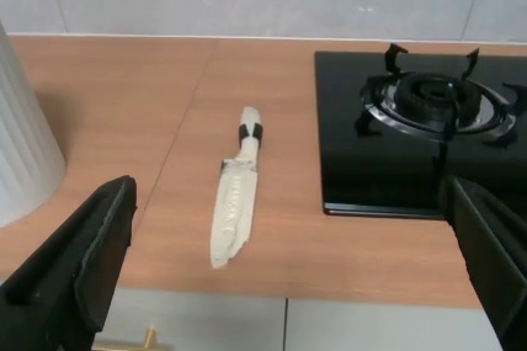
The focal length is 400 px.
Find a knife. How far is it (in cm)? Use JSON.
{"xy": [233, 213], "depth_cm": 41.2}
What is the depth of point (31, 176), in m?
0.42
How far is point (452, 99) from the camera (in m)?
0.55
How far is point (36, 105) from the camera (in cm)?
42.1
